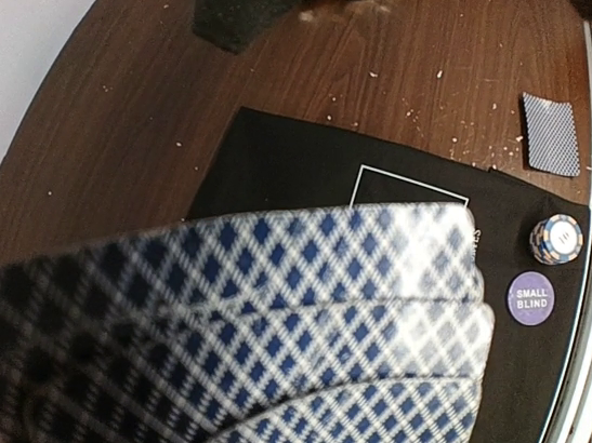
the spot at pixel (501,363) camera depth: 254 millimeters
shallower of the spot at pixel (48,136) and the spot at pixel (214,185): the spot at pixel (214,185)
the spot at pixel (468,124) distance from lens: 311 millimeters
